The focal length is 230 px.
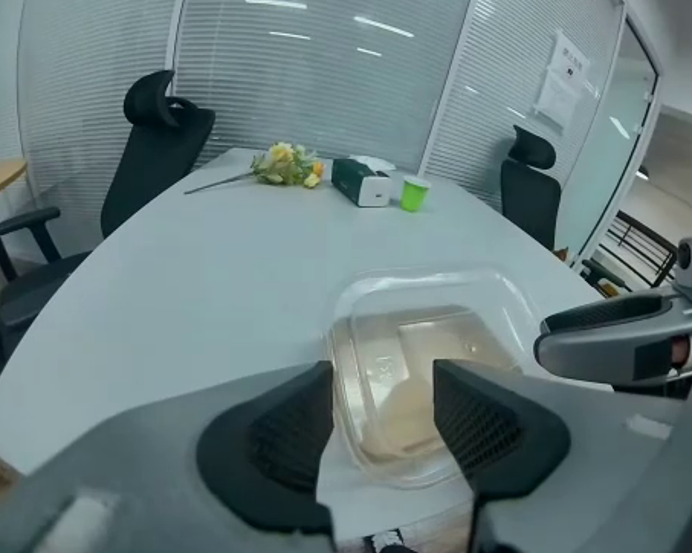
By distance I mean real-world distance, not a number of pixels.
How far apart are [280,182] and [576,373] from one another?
1.947ft

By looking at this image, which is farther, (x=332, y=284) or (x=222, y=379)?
(x=332, y=284)

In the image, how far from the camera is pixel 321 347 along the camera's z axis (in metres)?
0.220

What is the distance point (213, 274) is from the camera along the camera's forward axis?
269 millimetres

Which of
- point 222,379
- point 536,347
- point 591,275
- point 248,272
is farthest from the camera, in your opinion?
point 591,275

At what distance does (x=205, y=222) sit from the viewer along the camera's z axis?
0.353 m

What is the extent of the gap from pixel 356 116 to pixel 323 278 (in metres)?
0.769

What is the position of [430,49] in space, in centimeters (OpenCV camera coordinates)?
(29.2, -86.0, 59.7)

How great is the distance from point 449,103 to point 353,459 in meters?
1.116

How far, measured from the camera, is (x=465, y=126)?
2.643 ft

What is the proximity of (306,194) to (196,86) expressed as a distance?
0.688 m

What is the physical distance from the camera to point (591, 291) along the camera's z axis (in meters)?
0.376

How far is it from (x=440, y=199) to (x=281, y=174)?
1.614 ft

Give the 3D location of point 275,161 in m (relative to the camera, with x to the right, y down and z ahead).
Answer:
(-0.168, -0.262, 0.492)

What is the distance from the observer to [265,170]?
49.3cm

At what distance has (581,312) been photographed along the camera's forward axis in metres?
0.128

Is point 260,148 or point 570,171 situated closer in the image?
point 260,148

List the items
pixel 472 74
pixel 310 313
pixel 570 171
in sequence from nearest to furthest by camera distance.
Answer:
1. pixel 310 313
2. pixel 472 74
3. pixel 570 171

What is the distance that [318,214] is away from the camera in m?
0.439

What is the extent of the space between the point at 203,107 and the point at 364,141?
2.078 ft

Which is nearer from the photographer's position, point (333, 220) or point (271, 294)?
point (271, 294)

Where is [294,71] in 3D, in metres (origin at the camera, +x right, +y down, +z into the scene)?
(-0.209, -0.714, 0.636)

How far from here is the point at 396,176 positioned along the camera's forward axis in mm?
804
